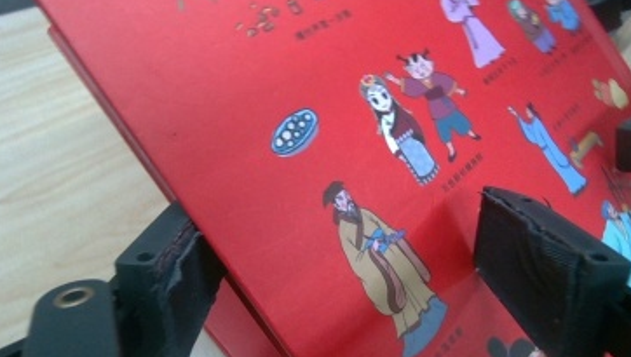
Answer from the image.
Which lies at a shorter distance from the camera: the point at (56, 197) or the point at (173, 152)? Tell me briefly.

The point at (173, 152) is closer.

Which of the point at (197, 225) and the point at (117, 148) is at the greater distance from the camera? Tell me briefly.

the point at (117, 148)

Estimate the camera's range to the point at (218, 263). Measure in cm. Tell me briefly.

8.5 centimeters, roughly.

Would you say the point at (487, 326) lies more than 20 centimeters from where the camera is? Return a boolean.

False

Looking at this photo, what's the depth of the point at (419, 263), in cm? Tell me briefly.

That's 8.7 centimeters.

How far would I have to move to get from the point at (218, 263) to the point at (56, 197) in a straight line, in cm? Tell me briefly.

About 17.9 centimeters, straight-line.

